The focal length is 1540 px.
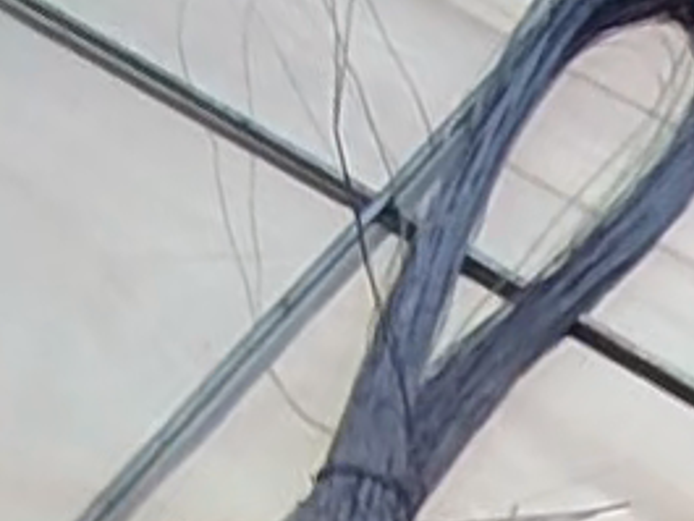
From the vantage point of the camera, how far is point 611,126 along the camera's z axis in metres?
0.670

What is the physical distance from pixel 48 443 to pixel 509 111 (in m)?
0.239

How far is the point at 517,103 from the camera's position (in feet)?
2.173

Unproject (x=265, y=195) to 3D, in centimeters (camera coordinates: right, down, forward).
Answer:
(-3.4, -2.7, 63.8)

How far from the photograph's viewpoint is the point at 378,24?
2.278 ft

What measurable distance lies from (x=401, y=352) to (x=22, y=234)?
0.531ft

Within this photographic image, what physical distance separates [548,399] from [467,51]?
18.7 centimetres

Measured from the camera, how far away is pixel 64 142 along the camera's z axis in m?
0.640

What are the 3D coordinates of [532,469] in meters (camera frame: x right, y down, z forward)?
(0.068, 0.077, 0.571)

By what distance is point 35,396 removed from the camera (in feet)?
1.890

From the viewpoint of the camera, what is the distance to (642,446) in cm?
58.3

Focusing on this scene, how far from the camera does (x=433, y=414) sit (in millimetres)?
570

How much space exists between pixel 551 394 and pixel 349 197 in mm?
117

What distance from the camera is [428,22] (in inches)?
27.94

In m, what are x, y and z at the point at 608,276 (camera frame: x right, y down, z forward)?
(0.103, 0.007, 0.625)

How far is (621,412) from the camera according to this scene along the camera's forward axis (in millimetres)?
594
